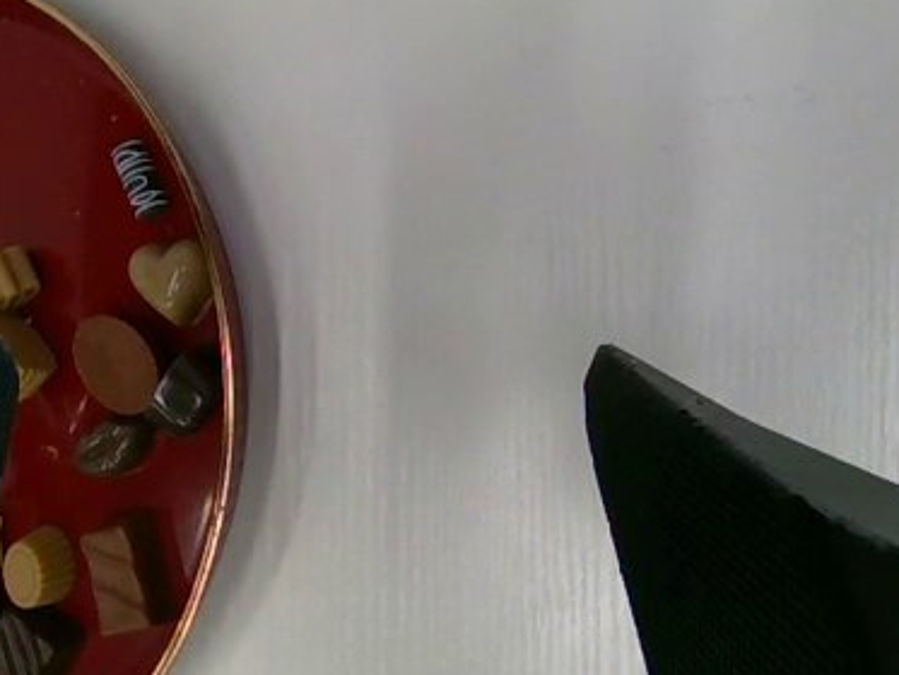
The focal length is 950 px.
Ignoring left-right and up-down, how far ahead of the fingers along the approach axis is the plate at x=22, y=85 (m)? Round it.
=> Approximately 0.18 m.
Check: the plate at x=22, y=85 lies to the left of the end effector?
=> Yes.
